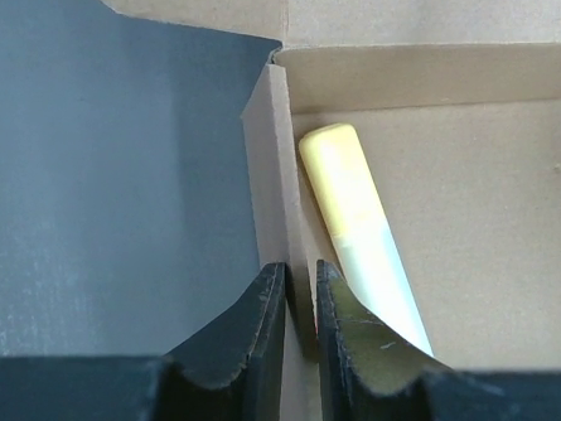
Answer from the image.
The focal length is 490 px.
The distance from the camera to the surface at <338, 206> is 19.1 centimetres.
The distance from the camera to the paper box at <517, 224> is 22.0 centimetres.
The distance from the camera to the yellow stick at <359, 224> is 19.0 centimetres.
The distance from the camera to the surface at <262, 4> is 12.9 centimetres.
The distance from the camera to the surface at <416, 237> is 21.0 centimetres.
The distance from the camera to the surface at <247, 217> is 20.0 centimetres.
